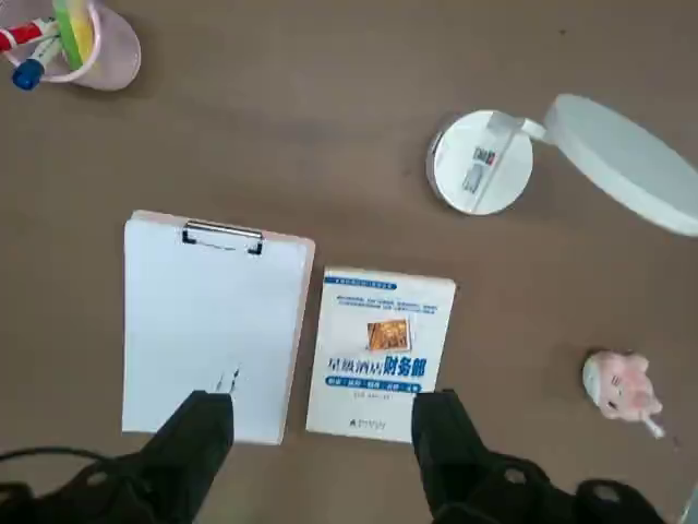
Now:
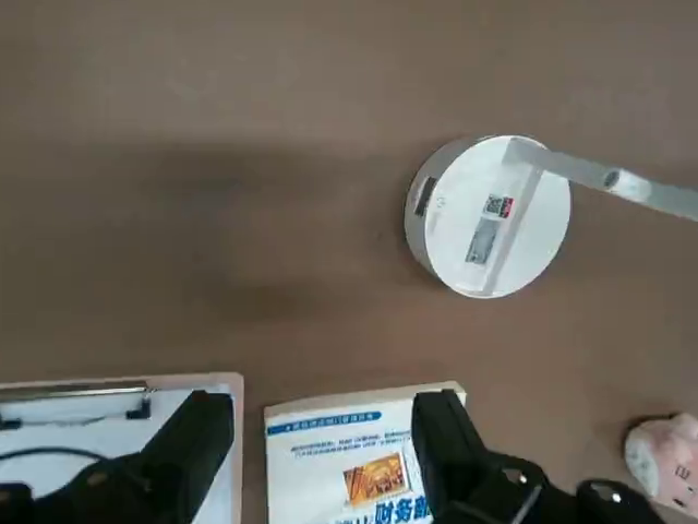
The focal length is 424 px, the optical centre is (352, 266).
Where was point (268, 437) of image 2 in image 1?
[324, 284]
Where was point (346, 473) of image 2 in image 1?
[369, 325]
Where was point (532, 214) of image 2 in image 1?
[506, 163]
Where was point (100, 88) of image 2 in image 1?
[272, 65]
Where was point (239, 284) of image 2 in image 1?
[323, 184]
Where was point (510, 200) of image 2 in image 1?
[493, 153]
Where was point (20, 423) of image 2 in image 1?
[195, 241]
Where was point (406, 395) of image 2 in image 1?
[415, 278]
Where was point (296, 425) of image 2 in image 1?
[342, 280]
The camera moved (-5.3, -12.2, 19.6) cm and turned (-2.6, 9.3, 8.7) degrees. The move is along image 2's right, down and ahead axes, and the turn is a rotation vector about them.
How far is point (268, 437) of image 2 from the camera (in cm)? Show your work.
Same point in image 1: (324, 284)
Lens distortion: small
With the camera's turn undone = (324, 284) rotated by (2.6, -9.3, -8.7) degrees = (256, 274)
Shift in y = 274 - 437 = -163 px
Pixels from centre = 274 - 266 = 8 px
Depth = (focal length * move down - pixels from centre * move ahead) / shift = (424 * (-12.2) - 8 * 19.6) / (-163) = (-5172.8 - 156.8) / (-163) = -5329.6 / (-163) = 32.7 cm
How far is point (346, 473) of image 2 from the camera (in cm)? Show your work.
Same point in image 1: (369, 325)
Lens distortion: small
With the camera's turn undone = (369, 325) rotated by (2.6, -9.3, -8.7) degrees = (308, 308)
Shift in y = 308 - 473 = -165 px
Pixels from centre = 308 - 266 = 42 px
Depth = (focal length * move down - pixels from centre * move ahead) / shift = (424 * (-12.2) - 42 * 19.6) / (-165) = (-5172.8 - 823.2) / (-165) = -5996 / (-165) = 36.3 cm
